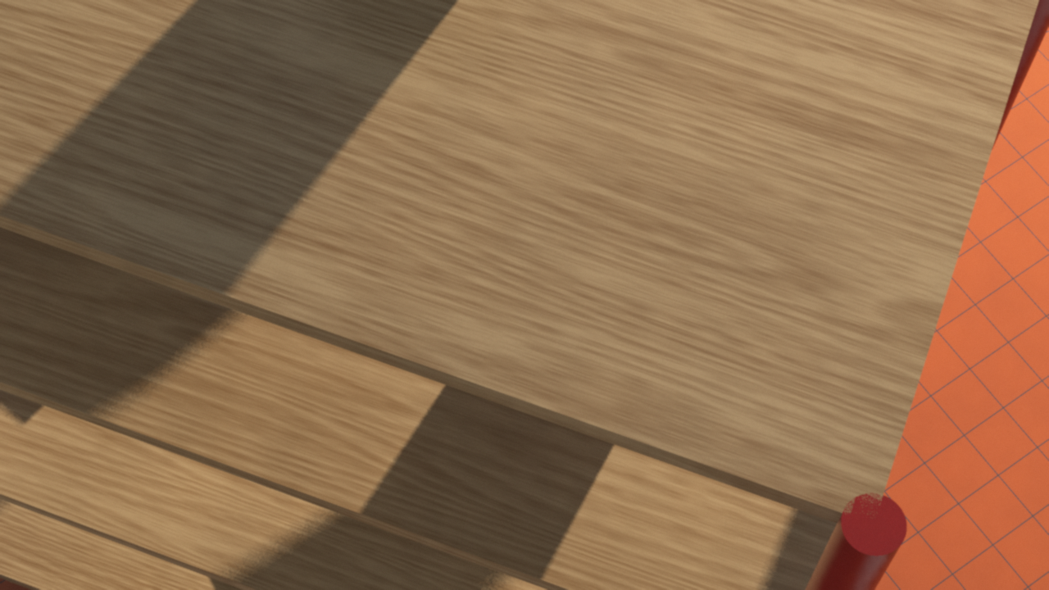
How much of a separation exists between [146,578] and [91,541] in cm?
4.2

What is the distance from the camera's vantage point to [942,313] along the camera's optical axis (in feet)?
4.35

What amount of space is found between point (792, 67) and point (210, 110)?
0.690 feet

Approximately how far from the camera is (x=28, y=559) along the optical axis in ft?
4.04

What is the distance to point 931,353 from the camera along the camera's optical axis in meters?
1.31

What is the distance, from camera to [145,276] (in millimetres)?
709

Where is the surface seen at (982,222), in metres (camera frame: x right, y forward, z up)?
(0.304, 1.355, 0.048)

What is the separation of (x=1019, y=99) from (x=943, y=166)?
70.4cm

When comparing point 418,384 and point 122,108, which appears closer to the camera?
point 122,108

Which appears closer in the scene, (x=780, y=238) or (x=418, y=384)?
(x=780, y=238)

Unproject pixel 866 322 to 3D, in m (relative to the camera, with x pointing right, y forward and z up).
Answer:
(0.117, 0.697, -0.009)

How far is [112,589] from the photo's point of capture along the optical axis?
1.23m

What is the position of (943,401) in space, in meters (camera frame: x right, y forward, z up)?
(0.267, 1.299, -0.068)

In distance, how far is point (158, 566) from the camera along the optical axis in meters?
1.23

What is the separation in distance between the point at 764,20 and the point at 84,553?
65.3 centimetres

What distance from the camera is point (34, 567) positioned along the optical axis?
123.0 cm

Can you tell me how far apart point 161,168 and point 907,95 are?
26.8 centimetres

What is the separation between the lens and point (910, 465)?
50.40 inches

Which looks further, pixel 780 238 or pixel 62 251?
pixel 62 251

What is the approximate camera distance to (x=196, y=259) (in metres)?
0.70

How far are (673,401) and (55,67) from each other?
253mm
